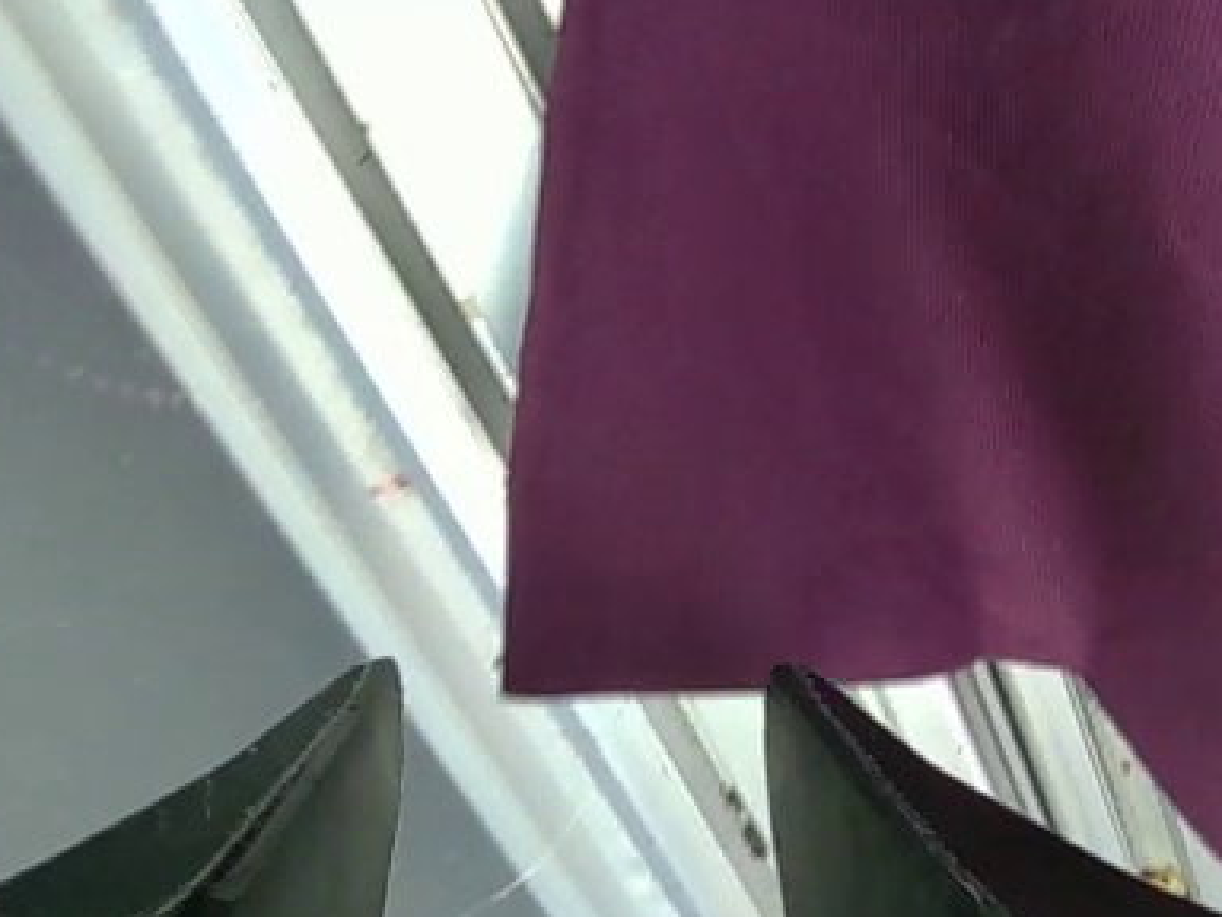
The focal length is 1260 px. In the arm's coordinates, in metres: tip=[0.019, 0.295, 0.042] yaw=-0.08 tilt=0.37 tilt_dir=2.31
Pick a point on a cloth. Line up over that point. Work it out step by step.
Cloth: at (1064, 205)
Where the gripper would land: (621, 599)
Gap right in the picture ≈ 0.045 m
Gap up in the picture ≈ 0.054 m
Picture right, in the arm's axes = (cos(yaw), sin(yaw)) = (cos(-0.08), sin(-0.08)) = (0.997, -0.080)
Picture up, in the arm's axes = (-sin(yaw), cos(yaw)) = (0.080, 0.997)
Move = gap right × picture right + gap up × picture up = 0.045 × (0.997, -0.080) + 0.054 × (0.080, 0.997) = (0.049, 0.050) m
Target = tip + move = (0.019, 0.295) + (0.049, 0.050) = (0.068, 0.345) m
Length of the move = √(0.049² + 0.050²) = 0.070 m
Lined up to begin with (within 0.02 m)? 0.070 ≥ 0.02, so no
